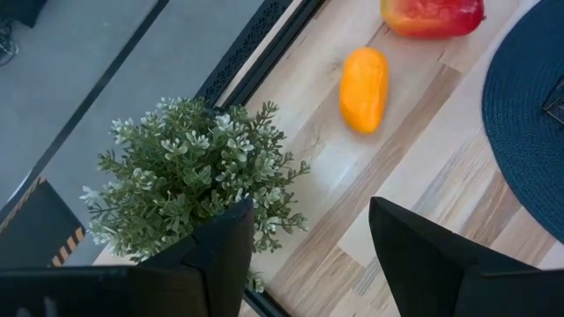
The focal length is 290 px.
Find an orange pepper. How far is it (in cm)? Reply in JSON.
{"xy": [363, 97], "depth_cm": 33.8}
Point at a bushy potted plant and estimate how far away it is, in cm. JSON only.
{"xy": [203, 159], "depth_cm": 22.3}
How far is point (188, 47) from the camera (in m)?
1.578
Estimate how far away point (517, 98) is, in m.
0.337
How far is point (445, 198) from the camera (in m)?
0.338
